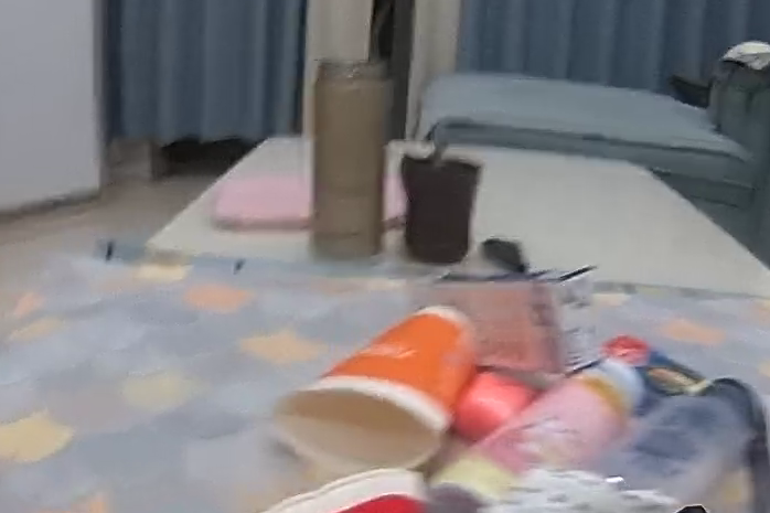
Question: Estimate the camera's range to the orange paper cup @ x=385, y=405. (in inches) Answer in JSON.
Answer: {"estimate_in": 12.6}

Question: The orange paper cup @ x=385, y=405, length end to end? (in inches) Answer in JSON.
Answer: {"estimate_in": 4.4}

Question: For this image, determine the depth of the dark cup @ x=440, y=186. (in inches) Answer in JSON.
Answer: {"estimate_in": 24.1}

